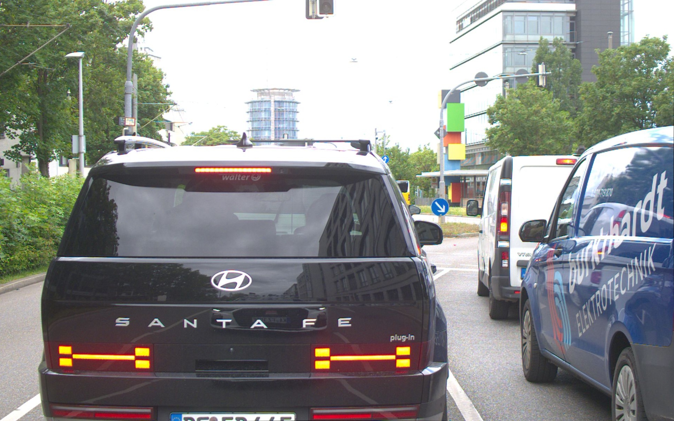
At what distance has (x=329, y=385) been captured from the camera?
4.84 m

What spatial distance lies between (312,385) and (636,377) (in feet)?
7.44

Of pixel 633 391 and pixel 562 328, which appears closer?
pixel 633 391

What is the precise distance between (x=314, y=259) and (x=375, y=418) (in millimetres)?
691

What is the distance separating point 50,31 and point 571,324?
36985 mm

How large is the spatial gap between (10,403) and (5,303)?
8.90 metres

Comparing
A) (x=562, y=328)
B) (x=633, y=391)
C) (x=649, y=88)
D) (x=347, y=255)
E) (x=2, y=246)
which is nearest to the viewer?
(x=347, y=255)

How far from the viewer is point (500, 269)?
1430cm

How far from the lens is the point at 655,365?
587 cm

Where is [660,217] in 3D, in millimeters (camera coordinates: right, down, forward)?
(1666, 56, 6149)

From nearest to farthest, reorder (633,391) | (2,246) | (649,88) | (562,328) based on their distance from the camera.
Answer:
1. (633,391)
2. (562,328)
3. (2,246)
4. (649,88)

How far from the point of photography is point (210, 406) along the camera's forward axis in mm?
4878

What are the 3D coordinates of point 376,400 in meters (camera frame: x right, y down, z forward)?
(0.17, 0.80, 4.97)

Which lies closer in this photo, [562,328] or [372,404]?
[372,404]

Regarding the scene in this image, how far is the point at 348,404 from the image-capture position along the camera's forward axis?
4.89m

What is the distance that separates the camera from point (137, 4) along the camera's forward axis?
1930 inches

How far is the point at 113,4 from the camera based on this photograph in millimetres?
52858

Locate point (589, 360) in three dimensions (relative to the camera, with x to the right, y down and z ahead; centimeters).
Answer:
(160, 96, 756)

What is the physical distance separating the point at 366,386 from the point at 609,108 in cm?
6338

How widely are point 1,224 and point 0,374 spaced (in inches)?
350

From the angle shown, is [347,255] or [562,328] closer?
[347,255]

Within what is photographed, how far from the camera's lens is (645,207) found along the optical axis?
6.47 metres

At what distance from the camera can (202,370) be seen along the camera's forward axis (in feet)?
16.1
